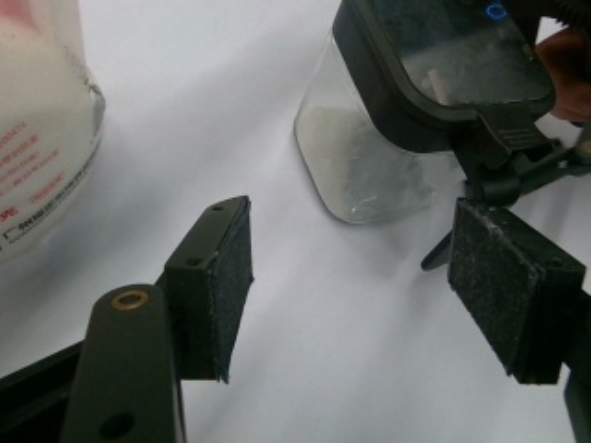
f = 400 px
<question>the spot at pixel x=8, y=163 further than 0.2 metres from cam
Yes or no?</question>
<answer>No</answer>
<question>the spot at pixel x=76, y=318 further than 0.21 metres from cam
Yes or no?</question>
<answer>No</answer>
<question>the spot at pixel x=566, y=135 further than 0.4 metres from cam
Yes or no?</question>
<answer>No</answer>
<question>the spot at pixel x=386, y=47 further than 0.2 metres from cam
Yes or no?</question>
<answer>No</answer>
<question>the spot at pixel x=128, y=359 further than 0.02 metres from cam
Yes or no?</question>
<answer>Yes</answer>
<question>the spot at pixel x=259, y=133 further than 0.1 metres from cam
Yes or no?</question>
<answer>Yes</answer>
